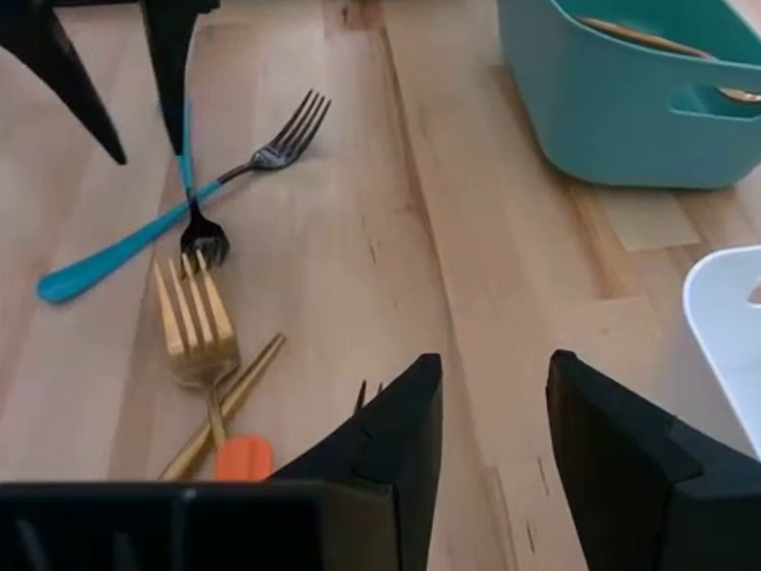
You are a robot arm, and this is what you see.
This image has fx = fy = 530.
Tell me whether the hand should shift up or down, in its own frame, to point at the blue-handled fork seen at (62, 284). down
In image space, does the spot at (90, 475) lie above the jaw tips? no
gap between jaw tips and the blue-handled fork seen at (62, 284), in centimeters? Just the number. 23.0
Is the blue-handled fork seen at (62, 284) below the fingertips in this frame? no
